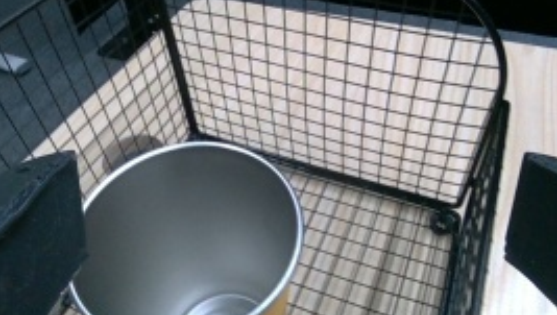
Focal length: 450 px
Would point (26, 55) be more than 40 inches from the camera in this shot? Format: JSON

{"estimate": true}

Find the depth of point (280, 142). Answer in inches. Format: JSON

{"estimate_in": 14.2}

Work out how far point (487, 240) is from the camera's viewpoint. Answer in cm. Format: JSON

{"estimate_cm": 17.2}

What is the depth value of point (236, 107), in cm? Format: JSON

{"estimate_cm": 39.6}

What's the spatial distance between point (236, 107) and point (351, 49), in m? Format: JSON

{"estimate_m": 0.134}

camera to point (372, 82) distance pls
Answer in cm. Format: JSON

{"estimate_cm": 41.1}

